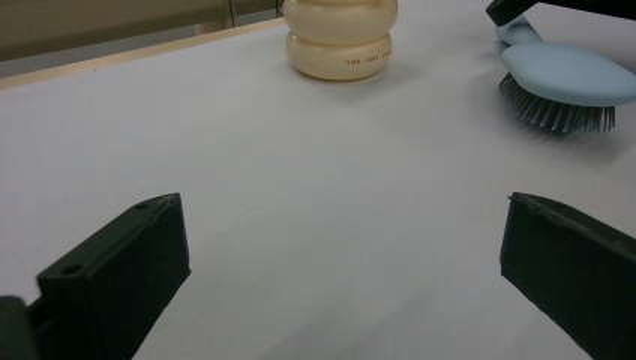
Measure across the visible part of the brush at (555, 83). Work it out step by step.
Physical span ≈ 6.8 cm
Opposite edges: (535, 124), (574, 46)
Span in the image = √((574 - 535)² + (124 - 46)²) = 87 px
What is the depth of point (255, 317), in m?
0.14
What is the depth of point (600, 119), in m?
0.23
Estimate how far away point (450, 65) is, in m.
0.34
